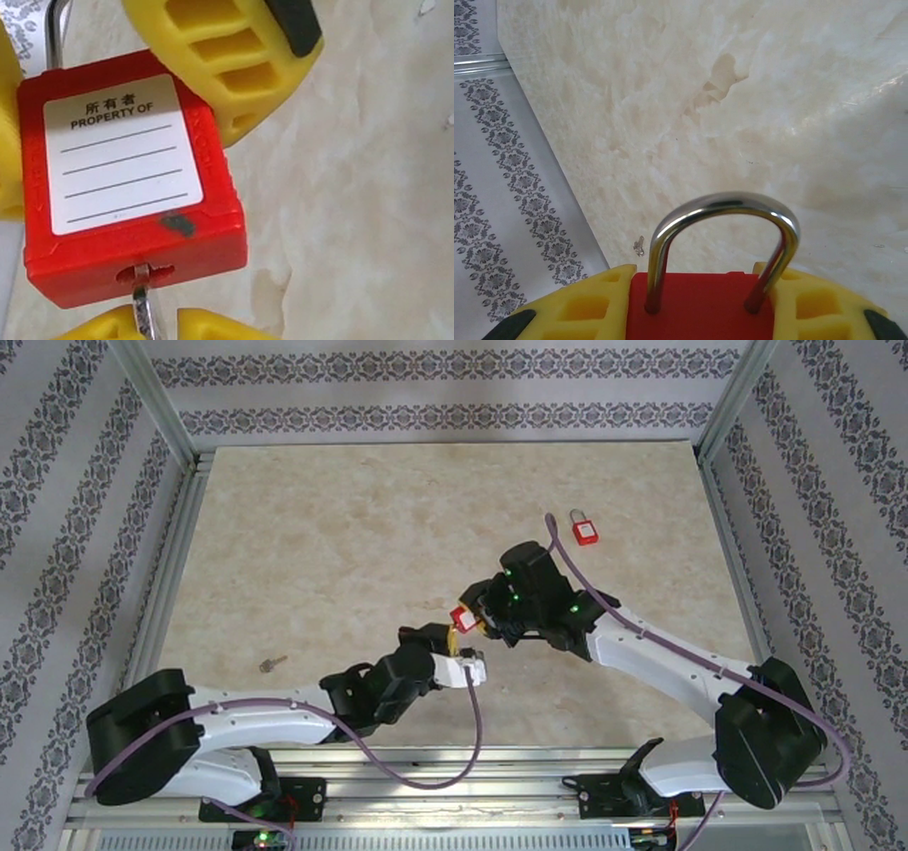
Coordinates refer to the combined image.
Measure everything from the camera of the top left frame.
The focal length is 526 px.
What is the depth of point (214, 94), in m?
0.096
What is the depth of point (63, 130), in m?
0.101
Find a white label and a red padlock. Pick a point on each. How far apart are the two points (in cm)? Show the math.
White label: at (123, 162), depth ≈ 9.6 cm
Red padlock: at (131, 261), depth ≈ 9.0 cm
Difference across the image ≈ 1.7 cm
Depth difference = 9.6 - 9.0 = 0.6 cm
Straight-line distance = √(difference across the image² + depth difference²) = √(1.7² + 0.6²) = 1.8 cm
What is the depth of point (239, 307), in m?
0.282
